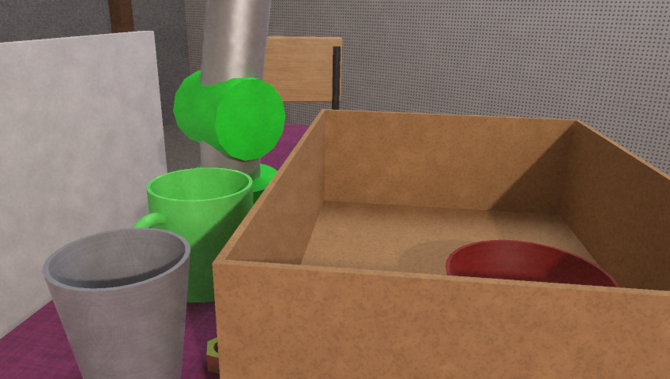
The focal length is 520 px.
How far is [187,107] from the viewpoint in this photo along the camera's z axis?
0.603 meters

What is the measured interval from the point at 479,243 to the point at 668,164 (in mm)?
2399

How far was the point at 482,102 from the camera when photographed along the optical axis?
2.844 metres

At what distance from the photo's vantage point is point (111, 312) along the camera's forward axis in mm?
284

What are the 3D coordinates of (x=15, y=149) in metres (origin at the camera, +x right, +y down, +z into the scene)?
(-0.465, -0.058, 0.749)

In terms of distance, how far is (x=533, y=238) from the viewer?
0.566 metres

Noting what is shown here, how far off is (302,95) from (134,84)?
91.7 cm

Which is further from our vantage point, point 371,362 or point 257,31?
point 257,31

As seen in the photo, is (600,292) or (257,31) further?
(257,31)

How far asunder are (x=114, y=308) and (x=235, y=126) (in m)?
0.323

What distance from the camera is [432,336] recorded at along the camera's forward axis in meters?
0.251

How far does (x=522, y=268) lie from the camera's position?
455 millimetres

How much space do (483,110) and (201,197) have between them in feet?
8.463

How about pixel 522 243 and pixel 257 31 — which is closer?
pixel 522 243

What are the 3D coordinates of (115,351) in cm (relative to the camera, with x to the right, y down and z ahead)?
(-12.6, 9.4, 29.7)

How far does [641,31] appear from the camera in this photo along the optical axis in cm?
231.6

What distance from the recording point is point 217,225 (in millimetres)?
418
